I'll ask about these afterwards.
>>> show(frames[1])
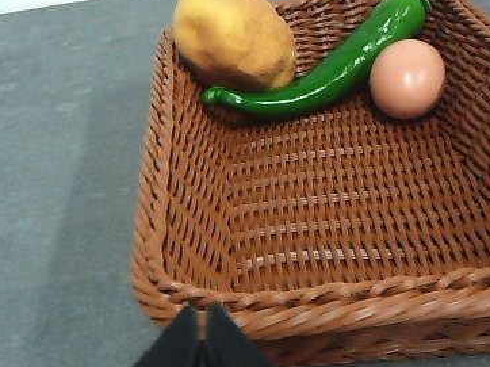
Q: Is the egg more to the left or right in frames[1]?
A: right
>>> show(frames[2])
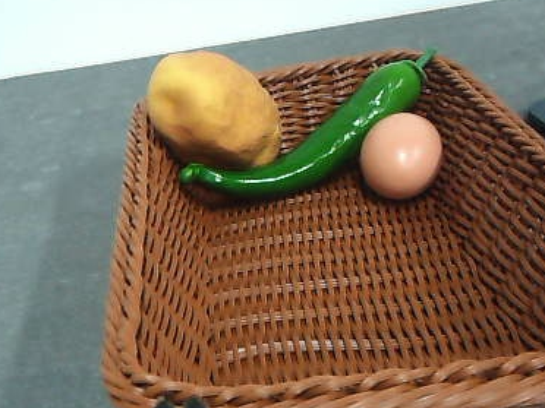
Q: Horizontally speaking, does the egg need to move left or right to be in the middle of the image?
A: left
